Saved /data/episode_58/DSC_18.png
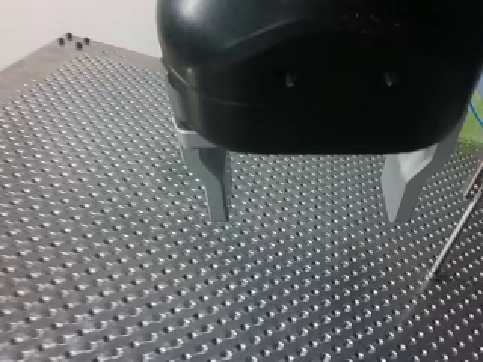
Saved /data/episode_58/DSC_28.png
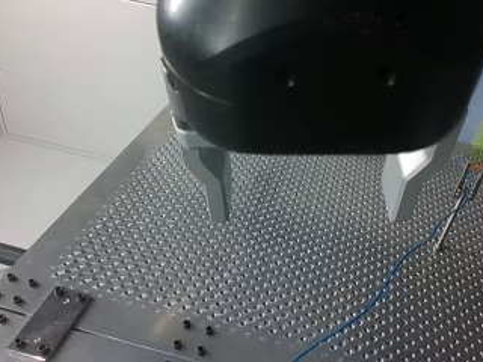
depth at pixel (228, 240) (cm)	72
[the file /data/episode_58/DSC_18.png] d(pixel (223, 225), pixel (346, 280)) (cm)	14
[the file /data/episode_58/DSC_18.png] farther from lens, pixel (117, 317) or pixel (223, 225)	pixel (223, 225)
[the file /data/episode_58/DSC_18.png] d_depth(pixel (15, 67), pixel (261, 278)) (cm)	25
